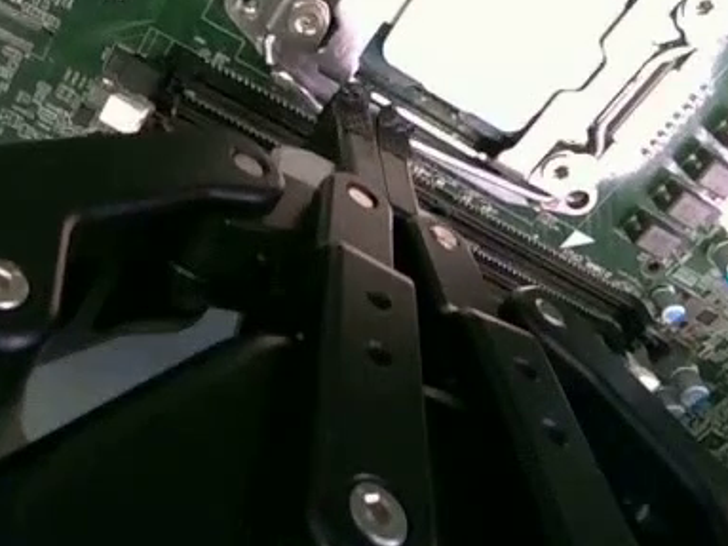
Where along the depth axis is point (614, 396), counting from the camera, in millimeters? Reply in plain English.
It's roughly 109 millimeters from the lens.
Give me the range from the camera to point (179, 434). Report lengths in millimeters. Reply in plain English.
That's 71 millimeters.
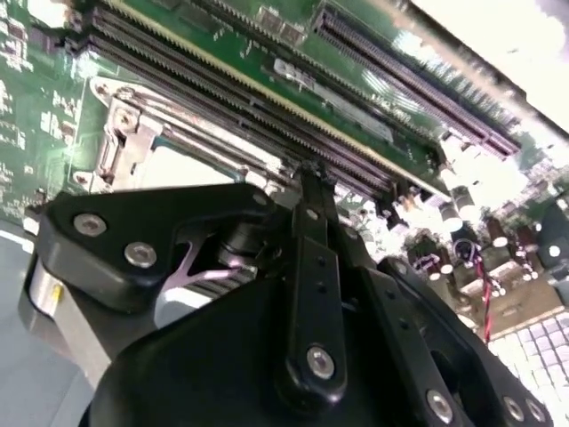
Where along the depth axis is point (189, 138), counting from the camera, in millimeters? Reply in plain English.
It's roughly 147 millimeters from the lens.
Give me the range from the camera to point (292, 173). Report lengths in millimeters. Reply in plain English.
That's 156 millimeters.
